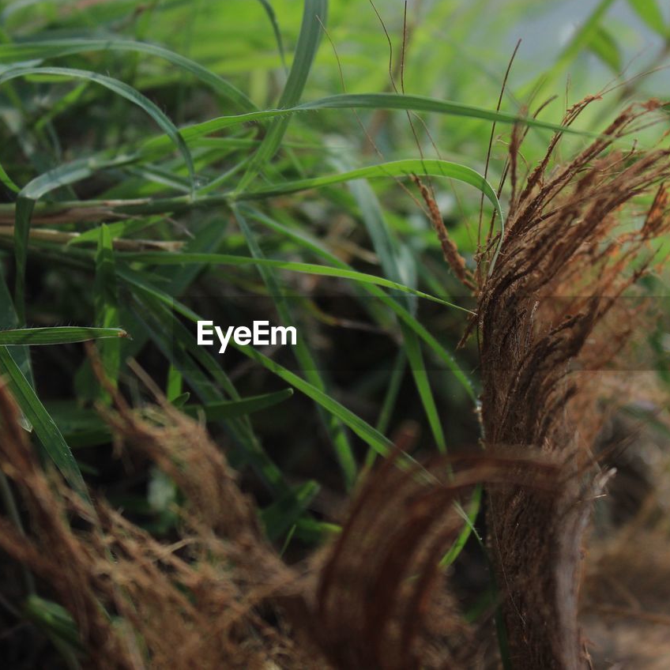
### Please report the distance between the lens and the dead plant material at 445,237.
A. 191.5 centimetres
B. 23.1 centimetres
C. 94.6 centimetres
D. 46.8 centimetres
B

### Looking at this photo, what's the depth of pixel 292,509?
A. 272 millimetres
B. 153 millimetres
A

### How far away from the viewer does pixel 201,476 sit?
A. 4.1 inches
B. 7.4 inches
B

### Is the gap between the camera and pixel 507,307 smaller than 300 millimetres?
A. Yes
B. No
A

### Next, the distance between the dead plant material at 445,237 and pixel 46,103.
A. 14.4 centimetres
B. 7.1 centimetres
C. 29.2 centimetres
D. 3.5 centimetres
A

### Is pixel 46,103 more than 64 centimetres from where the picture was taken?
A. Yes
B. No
B

